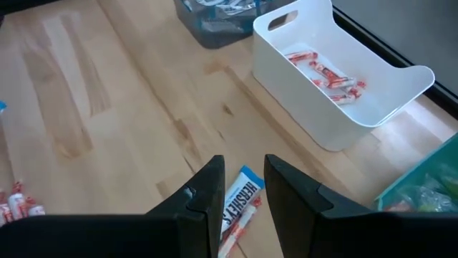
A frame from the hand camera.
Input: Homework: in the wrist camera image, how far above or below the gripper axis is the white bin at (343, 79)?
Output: 0.3 centimetres up
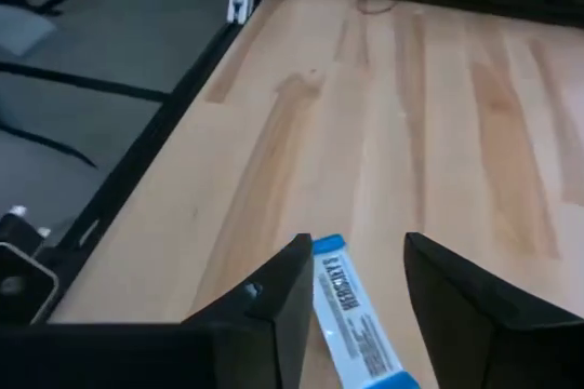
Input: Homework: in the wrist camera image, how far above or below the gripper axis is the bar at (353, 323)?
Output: 6.6 centimetres down
